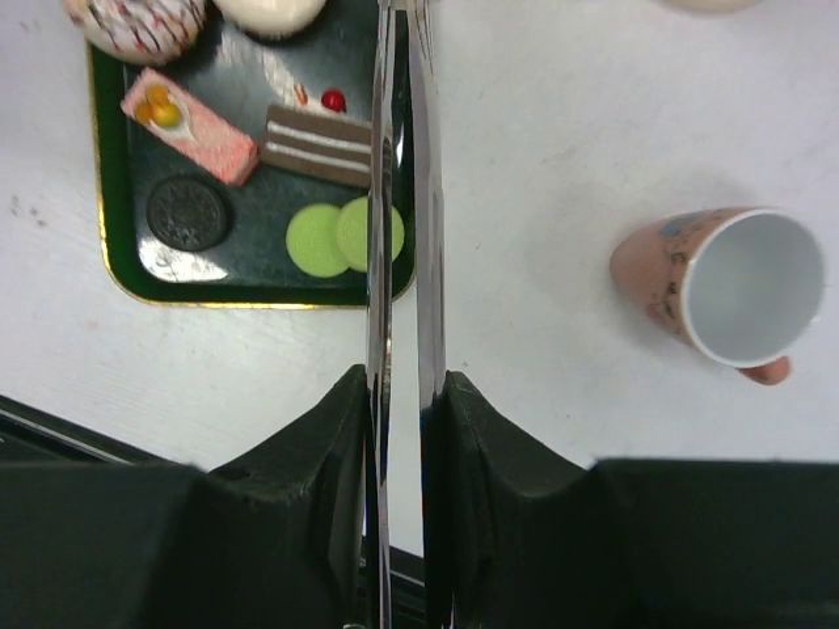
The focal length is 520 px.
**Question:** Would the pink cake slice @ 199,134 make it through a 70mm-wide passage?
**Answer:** yes

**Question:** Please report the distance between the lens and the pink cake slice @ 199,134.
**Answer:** approx. 272mm

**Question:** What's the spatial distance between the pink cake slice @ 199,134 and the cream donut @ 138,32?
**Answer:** approx. 54mm

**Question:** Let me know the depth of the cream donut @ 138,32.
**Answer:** approx. 254mm

